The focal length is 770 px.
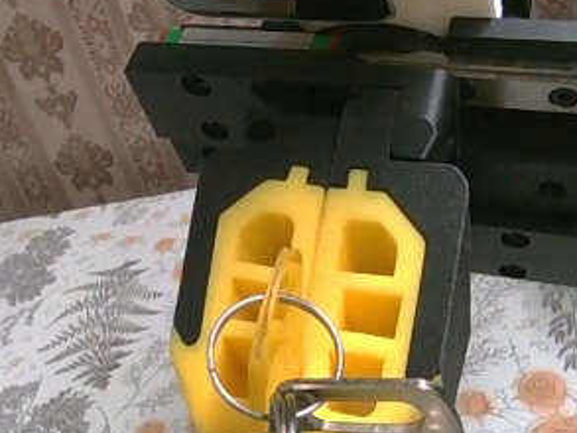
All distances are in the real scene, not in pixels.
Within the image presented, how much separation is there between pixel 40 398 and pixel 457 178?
48.4cm

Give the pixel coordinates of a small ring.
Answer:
(272, 329)

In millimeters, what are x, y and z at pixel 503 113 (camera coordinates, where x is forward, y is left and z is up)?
(162, -45, 22)

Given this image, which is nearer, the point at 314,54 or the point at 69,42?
the point at 314,54

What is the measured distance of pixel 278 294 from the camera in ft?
0.438

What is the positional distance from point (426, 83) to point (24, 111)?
72.5 cm

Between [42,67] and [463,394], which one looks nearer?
[463,394]

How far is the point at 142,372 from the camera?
54.6 cm

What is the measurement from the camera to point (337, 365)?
13.0cm

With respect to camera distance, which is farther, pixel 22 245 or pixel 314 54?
pixel 22 245

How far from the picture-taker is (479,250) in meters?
0.184

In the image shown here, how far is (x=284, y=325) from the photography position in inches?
5.32

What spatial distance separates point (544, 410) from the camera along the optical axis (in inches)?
16.90

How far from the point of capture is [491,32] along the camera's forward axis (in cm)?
14.7

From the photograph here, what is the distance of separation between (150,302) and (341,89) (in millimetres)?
492

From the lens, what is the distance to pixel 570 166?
0.516 ft

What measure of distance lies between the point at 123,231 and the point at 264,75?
0.591 metres

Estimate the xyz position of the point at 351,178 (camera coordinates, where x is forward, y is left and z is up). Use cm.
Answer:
(14.0, -1.1, 0.7)
